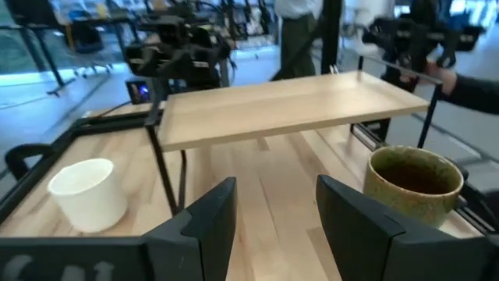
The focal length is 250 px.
**Compute the real length of the white mug.**
~0.115 m

